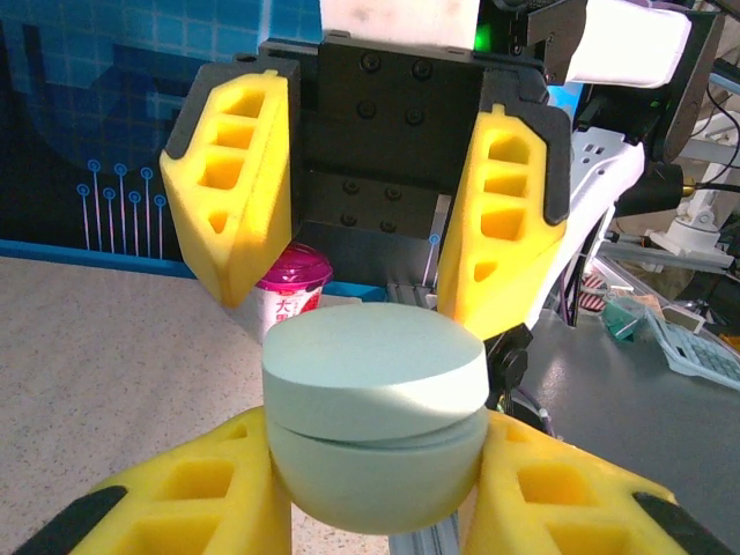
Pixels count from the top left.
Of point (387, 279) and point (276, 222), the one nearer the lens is point (276, 222).
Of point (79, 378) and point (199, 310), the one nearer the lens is point (79, 378).
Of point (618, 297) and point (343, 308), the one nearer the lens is point (343, 308).
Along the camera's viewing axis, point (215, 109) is 12.0 cm out.
